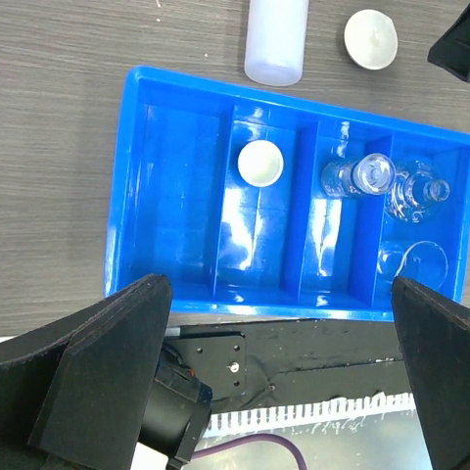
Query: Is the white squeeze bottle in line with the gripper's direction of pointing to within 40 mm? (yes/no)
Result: yes
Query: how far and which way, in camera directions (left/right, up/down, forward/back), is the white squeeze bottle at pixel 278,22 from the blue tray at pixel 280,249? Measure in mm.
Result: 1 mm left, 219 mm up, 66 mm back
